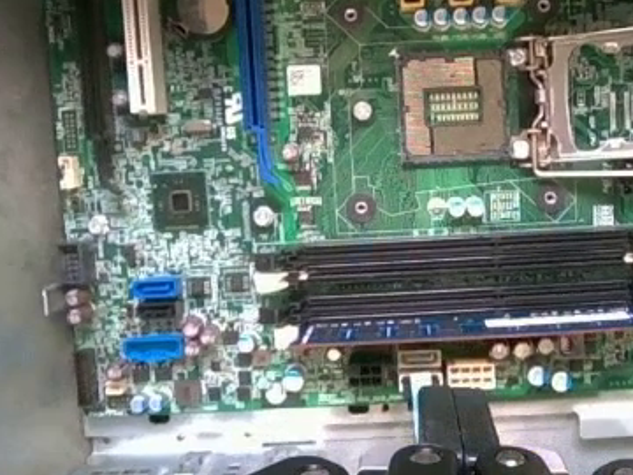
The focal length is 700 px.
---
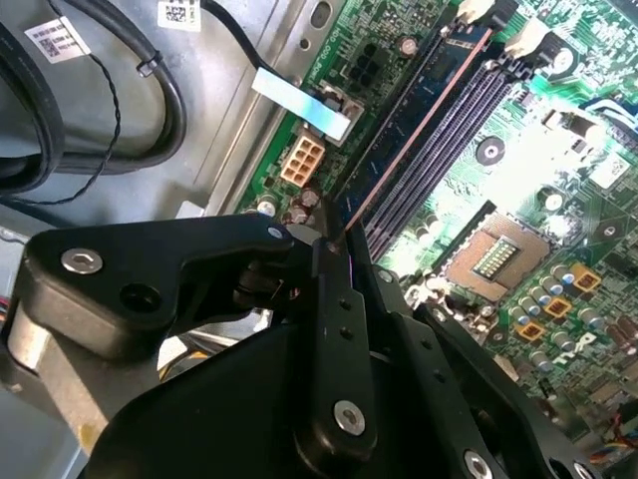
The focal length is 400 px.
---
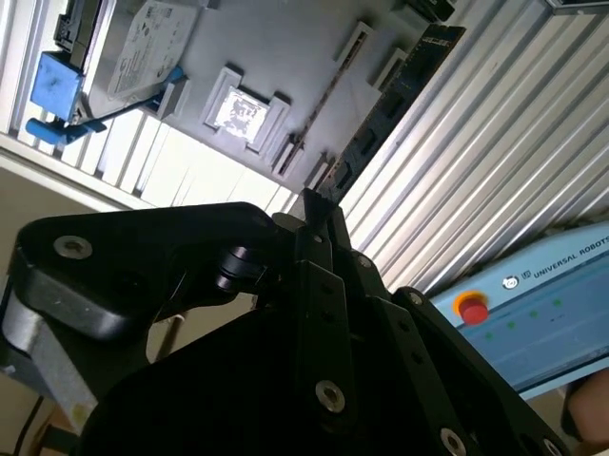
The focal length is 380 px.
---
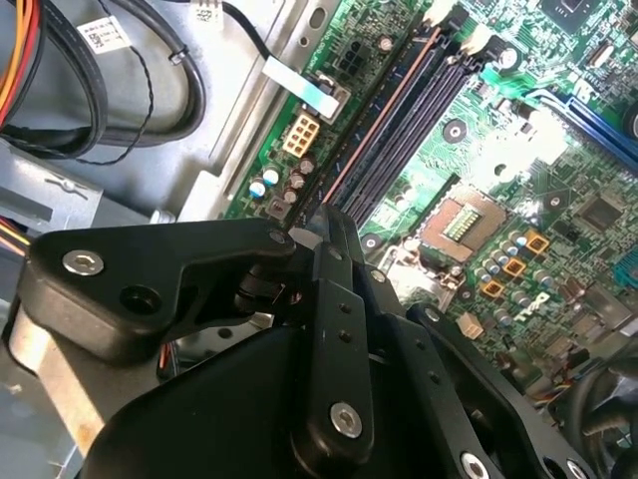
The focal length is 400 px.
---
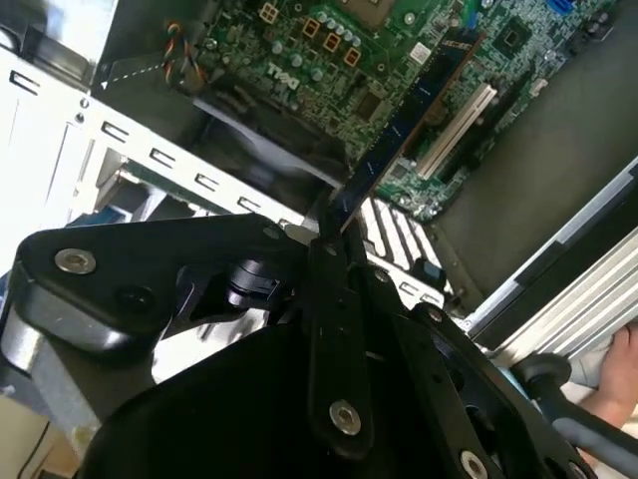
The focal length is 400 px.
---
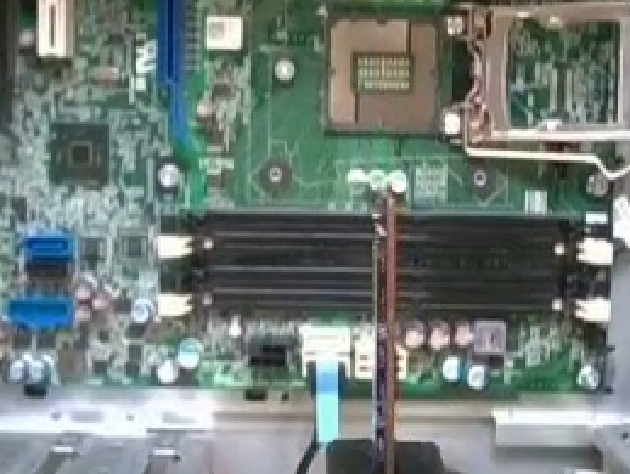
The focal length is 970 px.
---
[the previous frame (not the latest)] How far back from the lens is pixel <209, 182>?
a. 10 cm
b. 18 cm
b.
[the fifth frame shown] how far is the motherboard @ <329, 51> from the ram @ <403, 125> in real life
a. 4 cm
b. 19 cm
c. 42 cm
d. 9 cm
b.
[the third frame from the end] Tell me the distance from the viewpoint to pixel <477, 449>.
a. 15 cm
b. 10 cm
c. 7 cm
c.
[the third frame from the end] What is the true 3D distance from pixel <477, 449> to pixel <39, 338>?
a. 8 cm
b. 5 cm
a.
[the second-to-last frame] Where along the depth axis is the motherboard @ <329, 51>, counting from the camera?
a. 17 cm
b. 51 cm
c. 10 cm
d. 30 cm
d.
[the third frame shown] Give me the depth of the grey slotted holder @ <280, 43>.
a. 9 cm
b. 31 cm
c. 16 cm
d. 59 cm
b.
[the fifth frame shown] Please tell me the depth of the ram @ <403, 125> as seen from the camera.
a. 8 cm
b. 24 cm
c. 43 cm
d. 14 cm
d.
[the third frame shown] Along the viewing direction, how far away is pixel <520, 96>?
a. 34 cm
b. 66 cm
a.
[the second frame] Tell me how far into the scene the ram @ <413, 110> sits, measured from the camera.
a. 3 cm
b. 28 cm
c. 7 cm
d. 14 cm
d.
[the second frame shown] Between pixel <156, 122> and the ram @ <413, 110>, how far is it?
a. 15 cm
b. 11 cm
b.
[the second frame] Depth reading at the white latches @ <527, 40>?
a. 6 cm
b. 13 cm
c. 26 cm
b.
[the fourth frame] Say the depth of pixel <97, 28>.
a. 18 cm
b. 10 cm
a.
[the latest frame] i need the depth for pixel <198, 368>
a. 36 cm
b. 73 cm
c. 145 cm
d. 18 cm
a.
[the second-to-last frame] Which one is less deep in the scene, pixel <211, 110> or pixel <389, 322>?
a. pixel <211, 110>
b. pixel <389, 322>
b.
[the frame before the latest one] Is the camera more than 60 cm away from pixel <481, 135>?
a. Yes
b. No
b.
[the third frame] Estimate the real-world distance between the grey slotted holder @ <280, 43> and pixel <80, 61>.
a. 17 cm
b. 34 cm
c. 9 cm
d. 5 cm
a.
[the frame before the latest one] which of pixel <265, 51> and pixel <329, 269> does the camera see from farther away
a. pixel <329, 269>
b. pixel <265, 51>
b.
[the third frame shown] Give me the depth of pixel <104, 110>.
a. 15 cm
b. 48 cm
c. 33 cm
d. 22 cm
d.
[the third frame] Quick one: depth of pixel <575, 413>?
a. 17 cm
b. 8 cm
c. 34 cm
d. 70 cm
d.
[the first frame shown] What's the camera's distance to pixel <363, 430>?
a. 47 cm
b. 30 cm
b.
